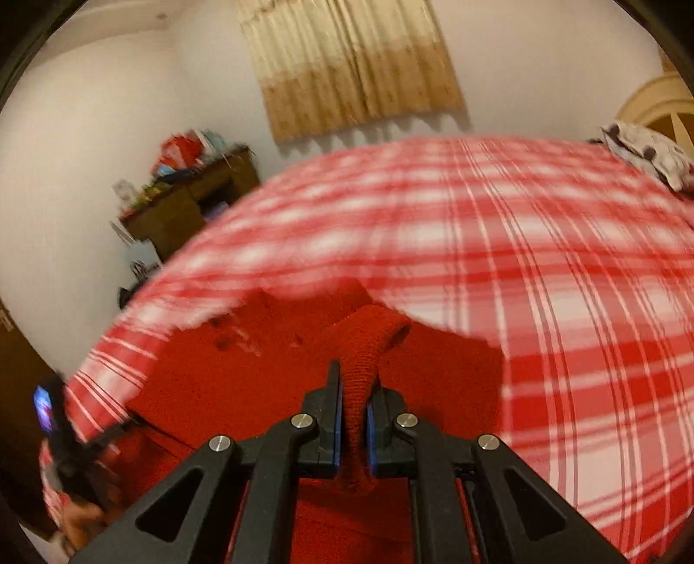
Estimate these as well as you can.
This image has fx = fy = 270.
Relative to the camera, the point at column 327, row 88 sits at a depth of 151.9 cm.
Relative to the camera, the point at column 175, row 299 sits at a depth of 43.3 cm.
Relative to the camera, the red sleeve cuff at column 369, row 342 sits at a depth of 11.6 cm.
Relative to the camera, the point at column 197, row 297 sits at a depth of 41.3 cm.
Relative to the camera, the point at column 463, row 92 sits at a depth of 133.4 cm.
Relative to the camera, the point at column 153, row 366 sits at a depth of 29.7 cm.
